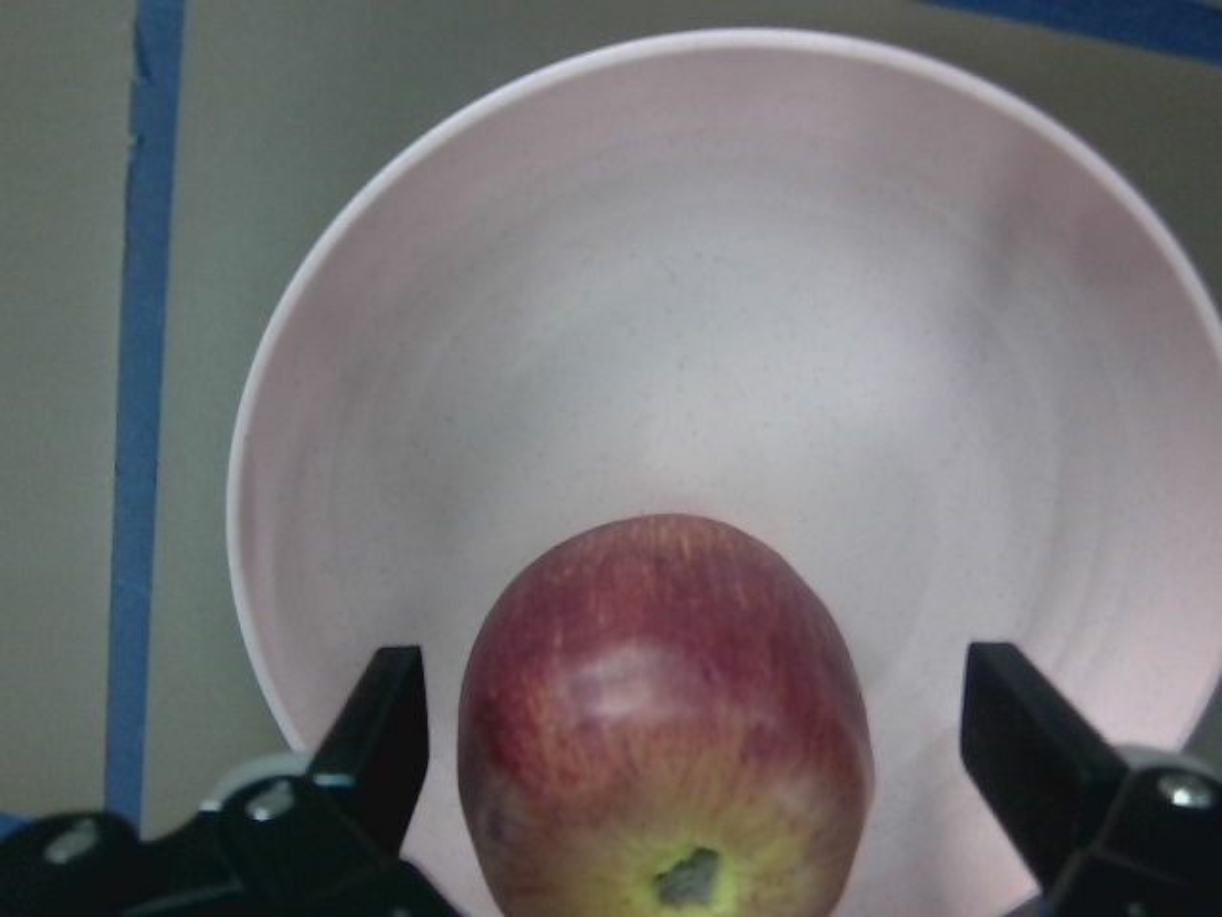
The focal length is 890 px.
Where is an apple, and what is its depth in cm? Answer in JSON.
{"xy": [663, 736], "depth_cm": 13.3}
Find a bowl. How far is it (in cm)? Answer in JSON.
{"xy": [795, 287], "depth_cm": 17.8}
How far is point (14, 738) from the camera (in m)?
0.224
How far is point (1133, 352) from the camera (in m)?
0.166
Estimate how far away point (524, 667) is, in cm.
14.5
